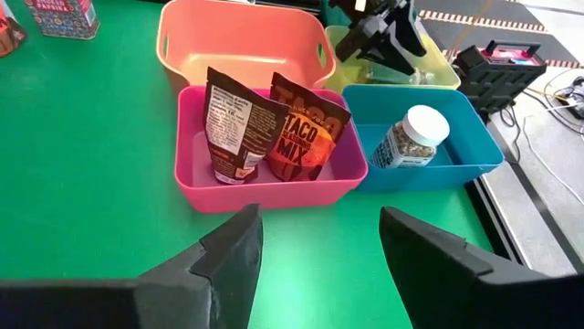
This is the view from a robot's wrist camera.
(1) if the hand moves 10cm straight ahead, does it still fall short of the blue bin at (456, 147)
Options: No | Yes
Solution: Yes
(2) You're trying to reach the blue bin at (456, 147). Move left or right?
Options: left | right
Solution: right
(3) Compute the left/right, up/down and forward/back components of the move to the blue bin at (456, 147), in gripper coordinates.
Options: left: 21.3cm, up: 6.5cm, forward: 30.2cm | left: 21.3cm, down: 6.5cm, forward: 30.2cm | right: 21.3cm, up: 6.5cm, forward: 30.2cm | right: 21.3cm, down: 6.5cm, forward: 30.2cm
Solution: right: 21.3cm, down: 6.5cm, forward: 30.2cm
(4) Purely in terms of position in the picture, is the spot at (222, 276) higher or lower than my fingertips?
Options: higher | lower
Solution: lower
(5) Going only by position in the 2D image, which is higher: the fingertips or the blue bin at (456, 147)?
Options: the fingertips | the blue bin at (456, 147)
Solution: the blue bin at (456, 147)
